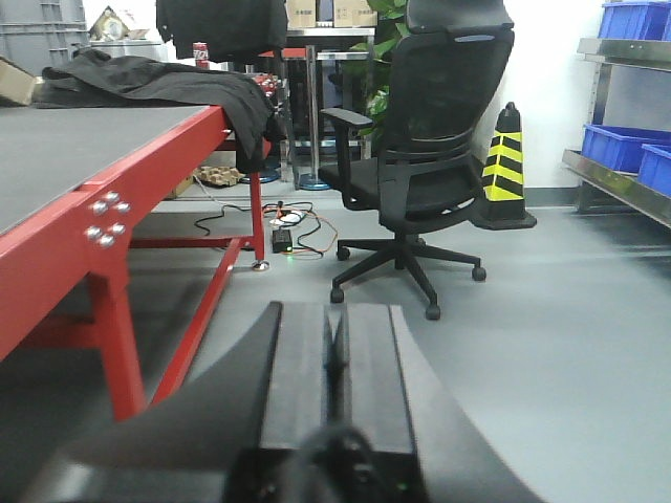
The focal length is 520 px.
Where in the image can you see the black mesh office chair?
[419, 157]

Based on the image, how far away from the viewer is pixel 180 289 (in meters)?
2.004

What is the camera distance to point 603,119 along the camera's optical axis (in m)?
2.549

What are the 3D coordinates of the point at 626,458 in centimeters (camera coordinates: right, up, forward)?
(70.1, -54.2, 119.4)

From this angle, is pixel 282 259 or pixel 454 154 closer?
pixel 454 154

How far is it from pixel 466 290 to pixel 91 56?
1514mm

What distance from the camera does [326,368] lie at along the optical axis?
0.091 meters

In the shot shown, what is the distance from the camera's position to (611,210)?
2742 millimetres

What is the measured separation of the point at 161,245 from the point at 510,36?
4.994ft

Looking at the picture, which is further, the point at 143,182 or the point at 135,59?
the point at 135,59

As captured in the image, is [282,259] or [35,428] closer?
[35,428]

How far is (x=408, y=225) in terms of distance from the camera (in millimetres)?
1717

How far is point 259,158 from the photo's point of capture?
5.489 ft

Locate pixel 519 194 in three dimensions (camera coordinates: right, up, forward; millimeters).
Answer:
(963, 151, 2546)

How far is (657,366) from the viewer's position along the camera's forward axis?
151.6 cm

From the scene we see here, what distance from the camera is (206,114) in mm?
1290

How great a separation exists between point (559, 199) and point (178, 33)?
2.059 meters

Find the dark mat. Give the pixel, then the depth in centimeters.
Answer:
(105, 134), 103.8 centimeters

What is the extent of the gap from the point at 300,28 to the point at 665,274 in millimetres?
2186
